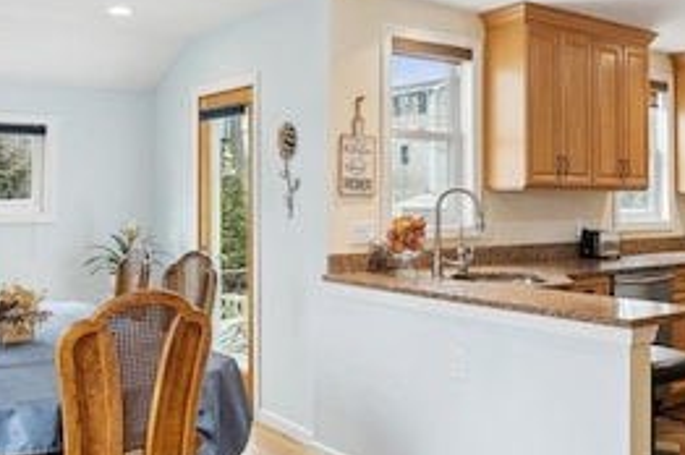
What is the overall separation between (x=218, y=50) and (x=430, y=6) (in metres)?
1.43

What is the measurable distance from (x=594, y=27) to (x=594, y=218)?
1302mm

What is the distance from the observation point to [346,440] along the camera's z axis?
3923 millimetres

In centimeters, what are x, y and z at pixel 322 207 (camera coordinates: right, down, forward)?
(-9, -10, 403)

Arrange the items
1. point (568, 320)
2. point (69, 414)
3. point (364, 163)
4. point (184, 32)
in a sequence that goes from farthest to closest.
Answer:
point (184, 32) > point (364, 163) > point (568, 320) > point (69, 414)

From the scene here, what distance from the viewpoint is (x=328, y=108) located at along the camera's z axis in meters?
3.99

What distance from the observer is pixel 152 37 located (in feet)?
17.5

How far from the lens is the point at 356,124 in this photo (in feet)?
13.4

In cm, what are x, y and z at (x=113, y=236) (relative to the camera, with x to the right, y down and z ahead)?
(-163, 5, 595)

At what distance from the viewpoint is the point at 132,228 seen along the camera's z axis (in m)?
5.91

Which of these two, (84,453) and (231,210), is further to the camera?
(231,210)

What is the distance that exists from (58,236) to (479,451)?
12.0ft

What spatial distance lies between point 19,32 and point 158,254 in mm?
1770

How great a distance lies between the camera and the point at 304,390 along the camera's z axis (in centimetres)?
426

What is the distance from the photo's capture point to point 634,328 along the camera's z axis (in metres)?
2.54

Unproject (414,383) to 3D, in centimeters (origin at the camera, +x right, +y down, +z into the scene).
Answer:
(31, 66, 350)

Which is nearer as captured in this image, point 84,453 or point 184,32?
point 84,453

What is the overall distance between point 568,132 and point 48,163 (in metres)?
3.50

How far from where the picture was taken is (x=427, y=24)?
14.3ft

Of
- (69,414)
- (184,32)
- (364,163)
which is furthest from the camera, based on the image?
(184,32)

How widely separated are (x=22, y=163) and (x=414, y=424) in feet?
11.7

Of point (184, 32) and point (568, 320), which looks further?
point (184, 32)

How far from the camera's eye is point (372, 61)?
412cm
